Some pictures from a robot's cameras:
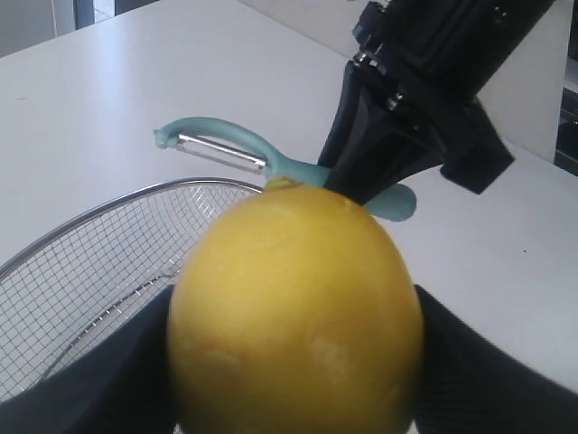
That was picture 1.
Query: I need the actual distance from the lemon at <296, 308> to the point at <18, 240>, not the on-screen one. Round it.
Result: 0.37 m
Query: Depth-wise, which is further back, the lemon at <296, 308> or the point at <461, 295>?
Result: the point at <461, 295>
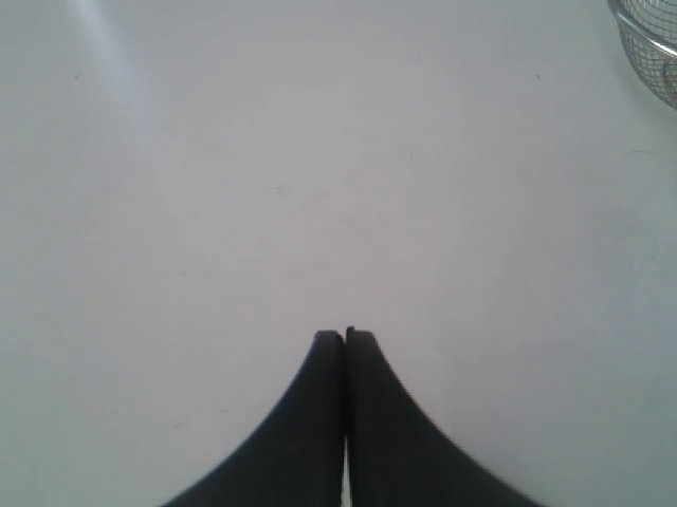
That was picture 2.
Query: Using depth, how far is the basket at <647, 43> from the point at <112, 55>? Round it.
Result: 0.40 m
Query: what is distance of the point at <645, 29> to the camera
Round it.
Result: 0.28 m
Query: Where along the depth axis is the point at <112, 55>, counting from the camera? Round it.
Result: 0.45 m
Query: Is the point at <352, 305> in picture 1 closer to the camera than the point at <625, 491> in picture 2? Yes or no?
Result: yes
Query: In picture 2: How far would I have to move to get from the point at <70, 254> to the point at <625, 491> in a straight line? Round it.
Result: 0.28 m
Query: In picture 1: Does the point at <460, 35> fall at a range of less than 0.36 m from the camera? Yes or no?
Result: yes
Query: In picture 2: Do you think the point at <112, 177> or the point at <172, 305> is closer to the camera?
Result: the point at <172, 305>
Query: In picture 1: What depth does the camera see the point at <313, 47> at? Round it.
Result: 0.76 m
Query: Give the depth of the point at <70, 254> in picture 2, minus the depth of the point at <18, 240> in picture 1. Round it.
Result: -0.08 m
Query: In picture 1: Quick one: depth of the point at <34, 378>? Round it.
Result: 0.29 m
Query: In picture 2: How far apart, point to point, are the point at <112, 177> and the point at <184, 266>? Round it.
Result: 0.10 m
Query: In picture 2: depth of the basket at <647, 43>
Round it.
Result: 0.28 m
